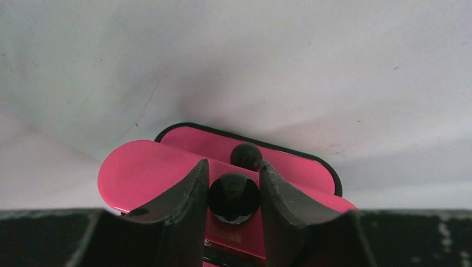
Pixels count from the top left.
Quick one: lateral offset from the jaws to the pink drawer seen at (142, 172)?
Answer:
Left 6.0 centimeters
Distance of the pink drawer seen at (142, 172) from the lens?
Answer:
About 15.5 centimeters
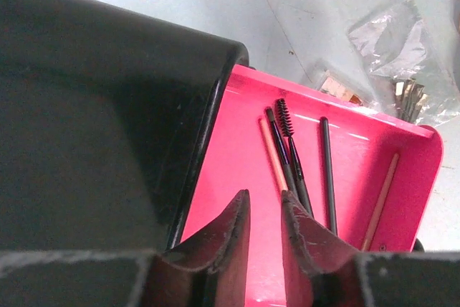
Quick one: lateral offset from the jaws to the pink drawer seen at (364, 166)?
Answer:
Right 6.9 centimeters
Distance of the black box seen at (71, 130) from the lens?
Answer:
About 15.2 centimeters
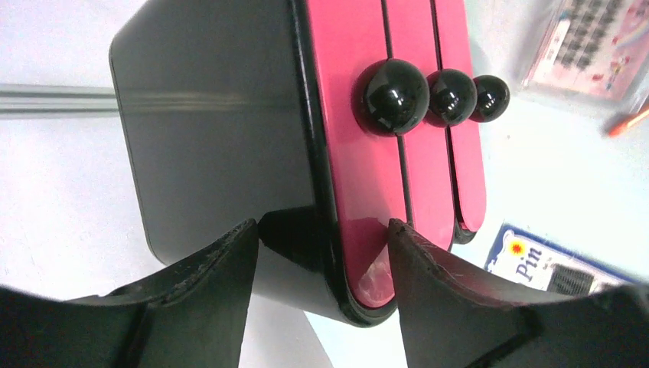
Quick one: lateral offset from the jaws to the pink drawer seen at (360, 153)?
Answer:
Right 1.5 centimeters
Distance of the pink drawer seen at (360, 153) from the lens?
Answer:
About 13.0 centimeters
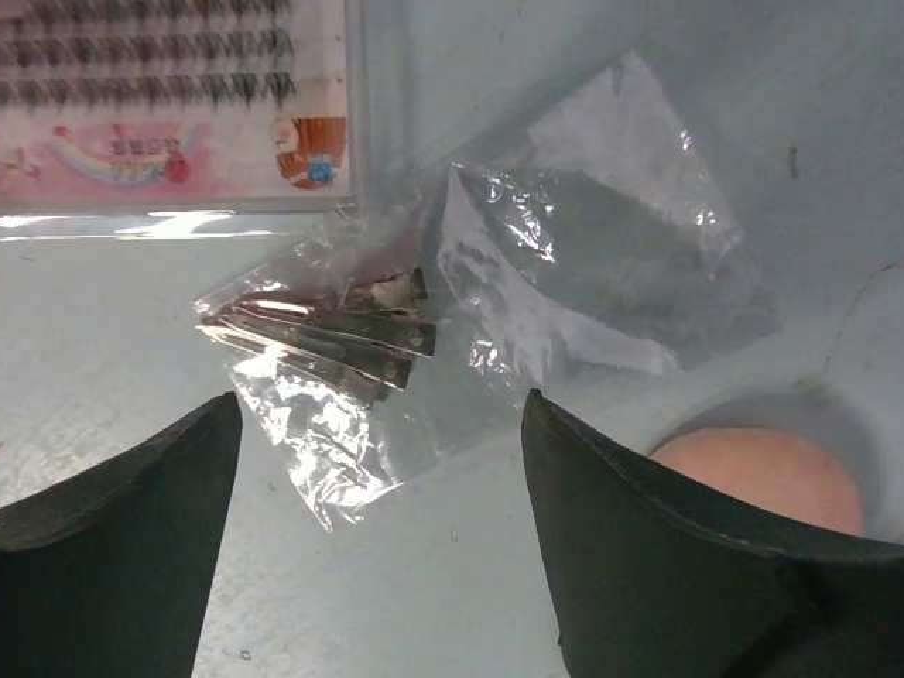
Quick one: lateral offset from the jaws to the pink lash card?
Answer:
Left 5.7 centimeters
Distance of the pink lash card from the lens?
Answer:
About 14.9 centimeters
